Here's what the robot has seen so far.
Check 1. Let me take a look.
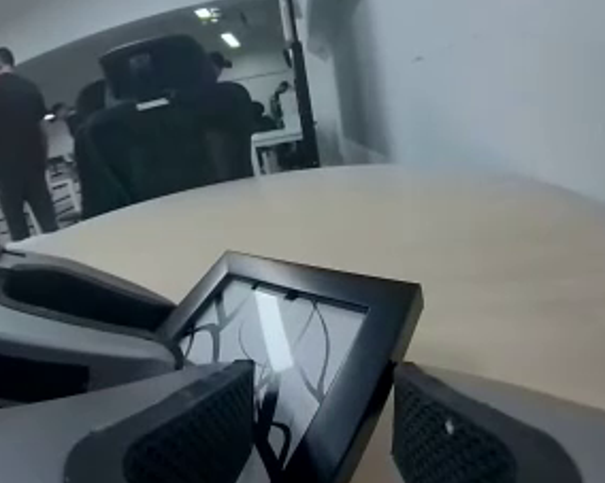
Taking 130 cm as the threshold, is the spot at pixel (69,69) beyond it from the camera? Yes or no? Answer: Yes
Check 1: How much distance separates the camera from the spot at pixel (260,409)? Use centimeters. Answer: 10.9 cm
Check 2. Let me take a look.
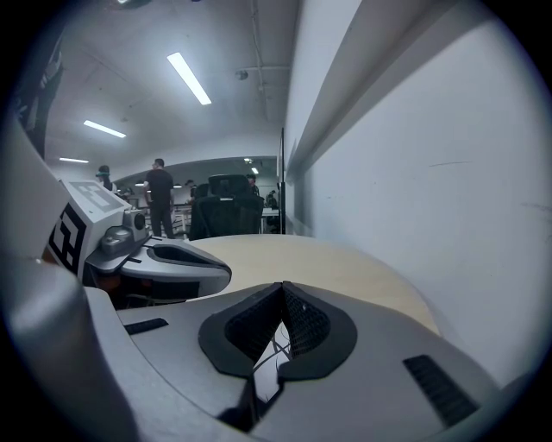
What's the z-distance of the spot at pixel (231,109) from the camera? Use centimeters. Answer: 224.4 cm
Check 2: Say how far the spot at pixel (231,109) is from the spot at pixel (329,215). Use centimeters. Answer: 307.7 cm
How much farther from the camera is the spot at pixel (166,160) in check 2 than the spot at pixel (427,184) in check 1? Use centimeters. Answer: 232.8 cm
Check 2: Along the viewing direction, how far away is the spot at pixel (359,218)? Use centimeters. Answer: 50.4 cm
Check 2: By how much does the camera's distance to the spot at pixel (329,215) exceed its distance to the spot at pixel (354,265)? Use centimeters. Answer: 45.5 cm
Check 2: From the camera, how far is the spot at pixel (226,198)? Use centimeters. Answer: 84.3 cm
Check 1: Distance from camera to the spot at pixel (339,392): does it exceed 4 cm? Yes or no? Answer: Yes
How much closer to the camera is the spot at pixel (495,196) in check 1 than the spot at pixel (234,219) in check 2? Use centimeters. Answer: 55.4 cm
